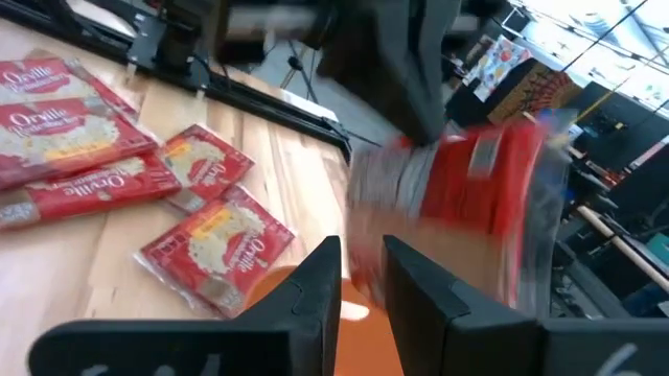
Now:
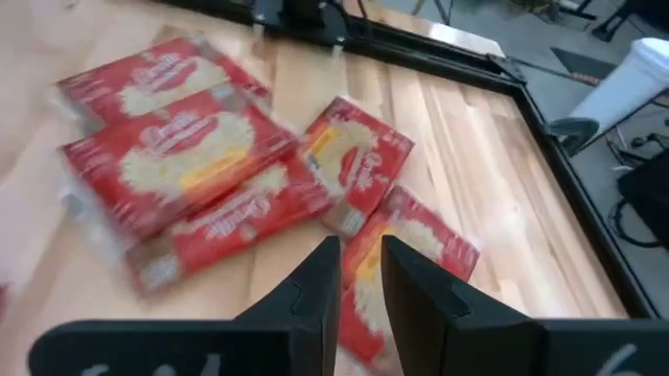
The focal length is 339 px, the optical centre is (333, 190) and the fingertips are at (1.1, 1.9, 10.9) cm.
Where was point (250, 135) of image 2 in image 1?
[114, 134]
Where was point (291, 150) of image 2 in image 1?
[150, 150]
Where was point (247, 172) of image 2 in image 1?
[108, 158]
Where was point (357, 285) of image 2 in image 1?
[191, 241]
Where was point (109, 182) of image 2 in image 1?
out of view
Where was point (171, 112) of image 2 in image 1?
[41, 107]
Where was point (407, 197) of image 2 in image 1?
[242, 193]
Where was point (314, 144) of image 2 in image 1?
[170, 152]
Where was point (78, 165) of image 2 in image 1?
out of view
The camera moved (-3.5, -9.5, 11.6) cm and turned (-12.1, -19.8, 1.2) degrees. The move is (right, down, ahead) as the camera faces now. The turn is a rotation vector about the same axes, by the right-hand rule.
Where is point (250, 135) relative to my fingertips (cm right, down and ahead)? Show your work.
Same point in image 1: (114, 134)
Lens distortion: small
With the camera's turn undone = (114, 134) rotated by (12.1, 19.8, -1.2) degrees = (246, 73)
Disparity in y = 73 - 135 = -62 px
Pixels from centre = 73 - 190 = -117 px
Depth = (focal length * move down - pixels from centre * move ahead) / disparity = (339 * (-9.5) - (-117) * 11.6) / (-62) = (-3220.5 - (-1357.2)) / (-62) = -1863.3 / (-62) = 30.1 cm
Right of the camera = (x - centre x) * depth / focal length = (250 - 333) * 30.1 / 339 = -7.4 cm
Down from the camera = (y - centre y) * depth / focal length = (135 - 190) * 30.1 / 339 = -4.9 cm
From the fingertips = (right, down, depth) - fingertips = (-7.4, -4.9, 30.1) - (1.1, 1.9, 10.9) = (-8.5, -6.8, 19.2) cm
If I closed now, would that point be between the fingertips? no
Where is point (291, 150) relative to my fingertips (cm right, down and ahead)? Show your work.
Same point in image 1: (150, 150)
Lens distortion: small
With the camera's turn undone = (150, 150) rotated by (12.1, 19.8, -1.2) degrees = (276, 85)
Disparity in y = 85 - 150 = -65 px
Pixels from centre = 85 - 190 = -105 px
Depth = (focal length * move down - pixels from centre * move ahead) / disparity = (339 * (-9.5) - (-105) * 11.6) / (-65) = (-3220.5 - (-1218)) / (-65) = -2002.5 / (-65) = 30.8 cm
Right of the camera = (x - centre x) * depth / focal length = (291 - 333) * 30.8 / 339 = -3.8 cm
Down from the camera = (y - centre y) * depth / focal length = (150 - 190) * 30.8 / 339 = -3.6 cm
From the fingertips = (right, down, depth) - fingertips = (-3.8, -3.6, 30.8) - (1.1, 1.9, 10.9) = (-4.9, -5.5, 19.9) cm
If I closed now, would that point be between the fingertips? no
